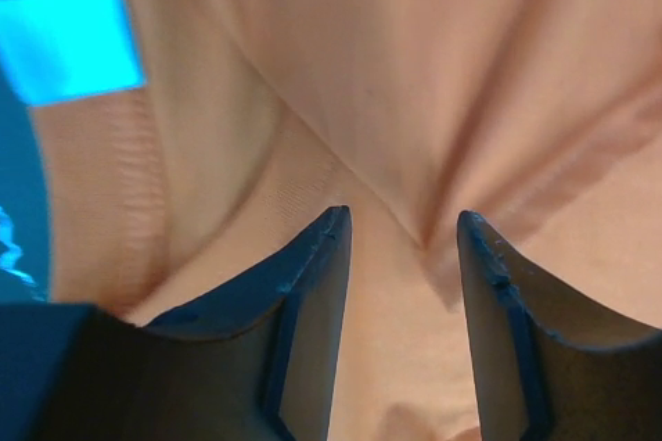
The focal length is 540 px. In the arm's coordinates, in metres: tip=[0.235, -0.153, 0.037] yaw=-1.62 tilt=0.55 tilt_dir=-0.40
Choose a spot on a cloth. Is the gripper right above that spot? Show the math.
Cloth: pixel (413, 22)
Where the gripper would land: (386, 187)
Gap right in the picture ~ 0.007 m
Gap up in the picture ~ 0.052 m
Picture right, in the arm's axes = (cos(yaw), sin(yaw)) = (cos(-1.62), sin(-1.62)) = (-0.049, -0.999)
Picture up, in the arm's axes = (-sin(yaw), cos(yaw)) = (0.999, -0.049)
Move = gap right * picture right + gap up * picture up = 0.007 * (-0.049, -0.999) + 0.052 * (0.999, -0.049) = (0.052, -0.010) m
New position = tip + move = (0.235, -0.153) + (0.052, -0.010) = (0.287, -0.163) m
Distance to move = sqrt(0.052**2 + (-0.010)**2) = 0.053 m
Lined up (within 0.02 m)? 0.053 >= 0.02, so no
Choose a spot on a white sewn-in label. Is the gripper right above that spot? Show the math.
White sewn-in label: pixel (63, 43)
Where the gripper would land: (386, 187)
Gap right in the picture ~ -0.083 m
Gap up in the picture ~ 0.049 m
Picture right, in the arm's axes = (cos(yaw), sin(yaw)) = (cos(-1.62), sin(-1.62)) = (-0.049, -0.999)
Picture up, in the arm's axes = (-sin(yaw), cos(yaw)) = (0.999, -0.049)
Move = gap right * picture right + gap up * picture up = -0.083 * (-0.049, -0.999) + 0.049 * (0.999, -0.049) = (0.053, 0.081) m
New position = tip + move = (0.235, -0.153) + (0.053, 0.081) = (0.288, -0.072) m
Distance to move = sqrt(0.053**2 + 0.081**2) = 0.097 m
Lined up (within 0.02 m)? 0.097 >= 0.02, so no
